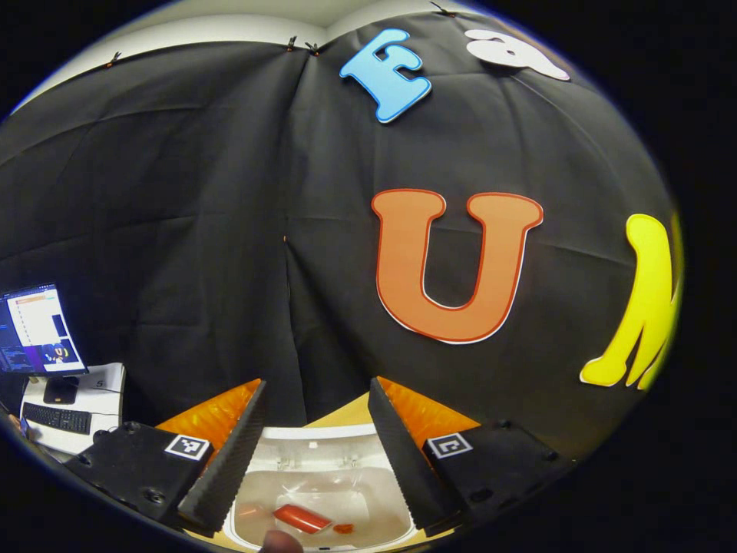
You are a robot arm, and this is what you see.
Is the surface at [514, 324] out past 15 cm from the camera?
yes
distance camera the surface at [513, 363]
34 cm
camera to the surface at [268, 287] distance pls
64 cm
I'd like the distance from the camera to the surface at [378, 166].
47 cm
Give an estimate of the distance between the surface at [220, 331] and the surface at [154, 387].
41 cm
